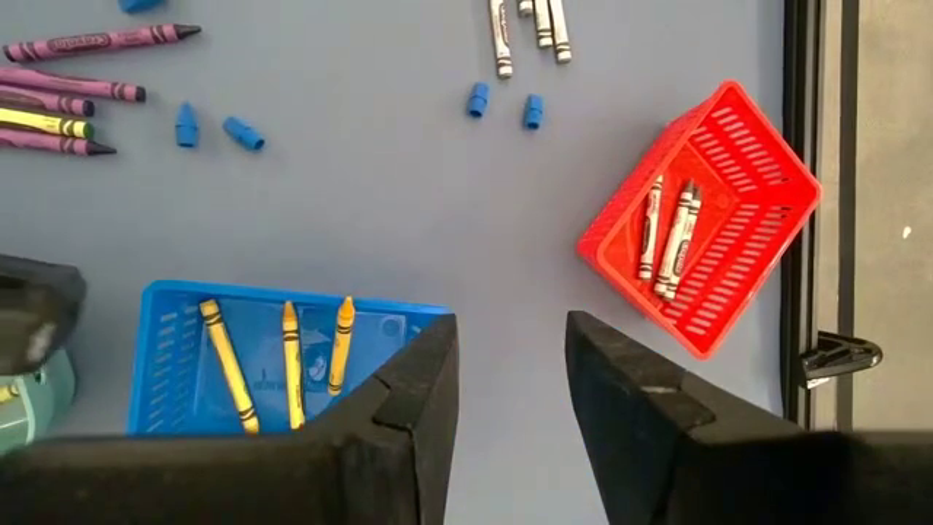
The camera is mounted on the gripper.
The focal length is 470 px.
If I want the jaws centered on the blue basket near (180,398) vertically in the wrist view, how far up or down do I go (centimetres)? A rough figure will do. down 11 centimeters
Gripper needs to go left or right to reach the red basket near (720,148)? right
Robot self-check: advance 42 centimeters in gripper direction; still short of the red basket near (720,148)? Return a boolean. false
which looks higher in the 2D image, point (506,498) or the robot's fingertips the robot's fingertips
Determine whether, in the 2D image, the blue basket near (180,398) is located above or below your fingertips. below
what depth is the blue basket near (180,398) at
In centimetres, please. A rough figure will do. roughly 26 centimeters
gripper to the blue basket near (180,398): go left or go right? left
